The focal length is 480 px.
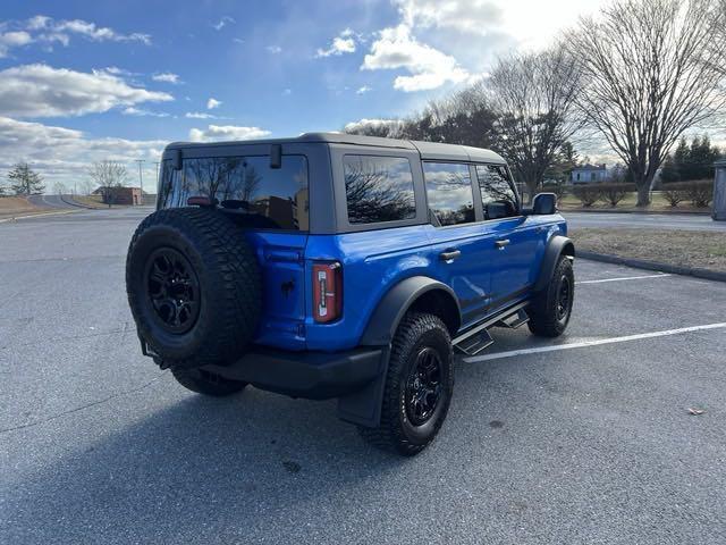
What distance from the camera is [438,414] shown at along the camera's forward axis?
3109mm

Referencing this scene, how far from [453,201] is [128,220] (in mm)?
28571

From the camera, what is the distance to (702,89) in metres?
25.9

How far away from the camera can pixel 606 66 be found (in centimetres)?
2691

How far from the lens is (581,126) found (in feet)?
104

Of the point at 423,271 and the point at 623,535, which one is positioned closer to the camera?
the point at 623,535

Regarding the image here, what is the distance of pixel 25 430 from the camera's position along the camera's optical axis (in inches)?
128

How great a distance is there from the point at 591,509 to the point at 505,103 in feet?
111

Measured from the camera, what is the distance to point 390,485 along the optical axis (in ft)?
8.75

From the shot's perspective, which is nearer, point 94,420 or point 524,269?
point 94,420

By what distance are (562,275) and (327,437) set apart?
10.3 ft

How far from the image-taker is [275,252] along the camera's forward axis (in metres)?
2.66

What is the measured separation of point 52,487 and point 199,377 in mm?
986

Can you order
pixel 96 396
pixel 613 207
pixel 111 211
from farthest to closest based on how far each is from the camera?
pixel 111 211, pixel 613 207, pixel 96 396

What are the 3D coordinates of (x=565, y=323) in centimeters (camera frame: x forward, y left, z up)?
(528, -224, -56)

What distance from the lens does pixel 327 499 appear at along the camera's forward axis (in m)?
2.55

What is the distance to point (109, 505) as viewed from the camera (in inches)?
97.9

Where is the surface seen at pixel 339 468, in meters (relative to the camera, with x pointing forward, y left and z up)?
(2.84, 0.14, -1.17)

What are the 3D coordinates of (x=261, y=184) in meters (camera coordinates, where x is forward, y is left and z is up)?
(2.84, 0.60, 0.52)

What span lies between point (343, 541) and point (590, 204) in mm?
36958

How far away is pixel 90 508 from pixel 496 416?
2564 millimetres

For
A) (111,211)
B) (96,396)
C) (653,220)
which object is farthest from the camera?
(111,211)

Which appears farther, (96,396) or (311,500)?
(96,396)
